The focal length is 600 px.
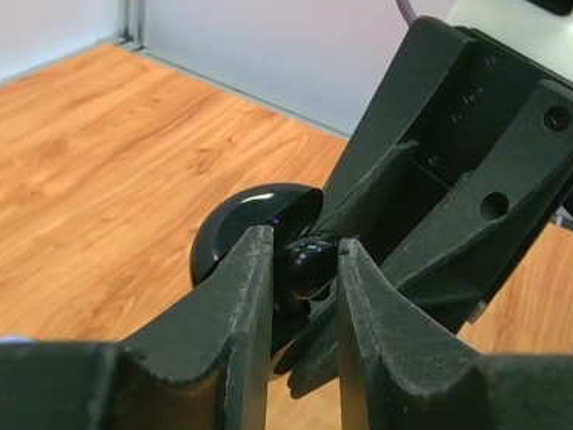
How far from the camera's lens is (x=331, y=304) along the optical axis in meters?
0.166

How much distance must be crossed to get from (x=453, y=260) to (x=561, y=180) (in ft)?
0.141

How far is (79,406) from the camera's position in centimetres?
3.4

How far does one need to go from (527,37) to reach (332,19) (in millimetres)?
629

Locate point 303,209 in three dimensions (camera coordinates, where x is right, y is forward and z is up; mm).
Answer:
(5, 170, 2)

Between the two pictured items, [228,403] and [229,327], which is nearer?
[228,403]

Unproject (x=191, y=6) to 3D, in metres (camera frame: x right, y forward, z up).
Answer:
(-0.143, 0.887, 0.313)

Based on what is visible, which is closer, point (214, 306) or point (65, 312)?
point (214, 306)

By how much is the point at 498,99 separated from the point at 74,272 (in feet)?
1.367

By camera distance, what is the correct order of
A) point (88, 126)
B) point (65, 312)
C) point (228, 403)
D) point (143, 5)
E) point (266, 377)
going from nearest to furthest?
point (228, 403), point (266, 377), point (65, 312), point (88, 126), point (143, 5)

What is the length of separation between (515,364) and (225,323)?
0.196 ft

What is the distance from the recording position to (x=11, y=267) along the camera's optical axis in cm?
51.3

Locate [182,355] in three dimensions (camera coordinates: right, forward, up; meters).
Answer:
(-0.013, 0.075, -0.017)

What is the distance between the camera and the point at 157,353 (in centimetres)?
7.6

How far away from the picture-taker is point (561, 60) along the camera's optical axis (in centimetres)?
19.6

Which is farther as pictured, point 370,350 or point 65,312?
point 65,312

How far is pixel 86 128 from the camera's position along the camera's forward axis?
69.1 centimetres

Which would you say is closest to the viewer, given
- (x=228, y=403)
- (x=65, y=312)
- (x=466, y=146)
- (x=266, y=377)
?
(x=228, y=403)

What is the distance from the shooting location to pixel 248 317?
0.302 feet

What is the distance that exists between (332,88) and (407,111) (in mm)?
667

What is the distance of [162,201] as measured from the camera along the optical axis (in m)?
0.610

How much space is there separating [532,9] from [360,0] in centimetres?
60.1

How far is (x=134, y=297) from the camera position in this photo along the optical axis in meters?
0.510
